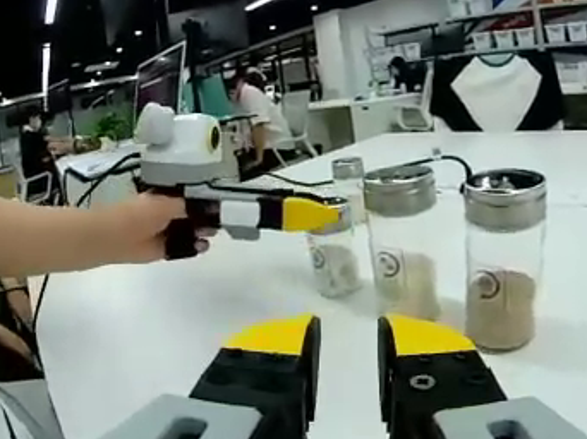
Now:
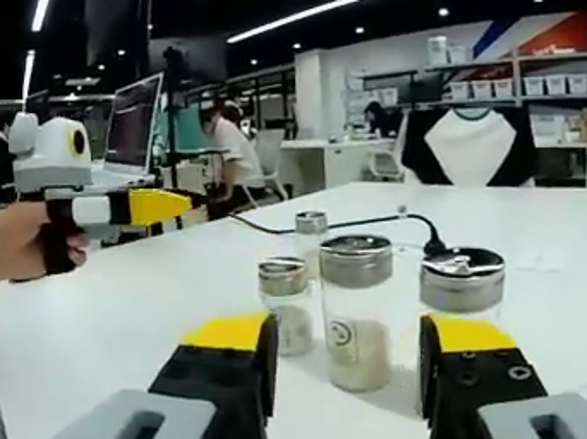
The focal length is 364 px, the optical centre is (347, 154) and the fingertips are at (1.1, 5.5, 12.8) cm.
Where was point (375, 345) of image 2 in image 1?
[422, 278]
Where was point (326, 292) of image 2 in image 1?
[372, 223]
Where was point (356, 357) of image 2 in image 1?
[405, 289]
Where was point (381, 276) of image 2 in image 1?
[426, 204]
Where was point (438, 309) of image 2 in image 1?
[482, 228]
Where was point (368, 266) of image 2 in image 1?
[412, 192]
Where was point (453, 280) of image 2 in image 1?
[498, 195]
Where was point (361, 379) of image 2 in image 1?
[412, 311]
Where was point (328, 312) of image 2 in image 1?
[375, 244]
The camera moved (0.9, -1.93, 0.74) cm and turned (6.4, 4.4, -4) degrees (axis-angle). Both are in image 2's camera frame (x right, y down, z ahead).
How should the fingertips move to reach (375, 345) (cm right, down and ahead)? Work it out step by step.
Match in image 1: (422, 278)
Lens distortion: too large to triangulate
Estimated depth ≈ 24.4 cm
Right of the camera ≈ 2.1 cm
Down from the camera ≈ 14.3 cm
From the fingertips = (right, down, depth) − fingertips = (2.1, 14.3, 24.4) − (1.1, 5.5, 12.8) = (1.0, 8.8, 11.6) cm
Between the fingers? no
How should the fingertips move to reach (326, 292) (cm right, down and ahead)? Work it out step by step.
Match in image 1: (372, 223)
Lens distortion: too large to triangulate
Estimated depth ≈ 24.9 cm
Right of the camera ≈ -1.5 cm
Down from the camera ≈ 10.0 cm
From the fingertips = (right, down, depth) − fingertips = (-1.5, 10.0, 24.9) − (1.1, 5.5, 12.8) = (-2.6, 4.5, 12.1) cm
Between the fingers? no
